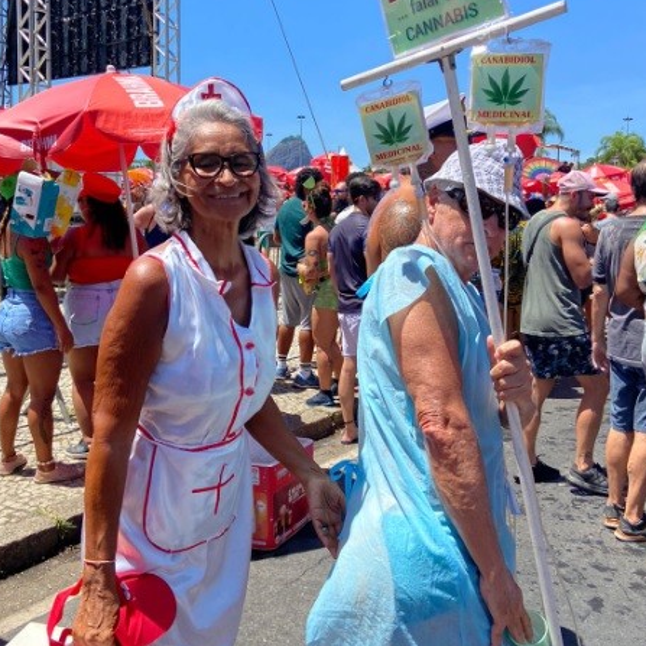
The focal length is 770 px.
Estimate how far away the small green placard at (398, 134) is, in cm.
185.1
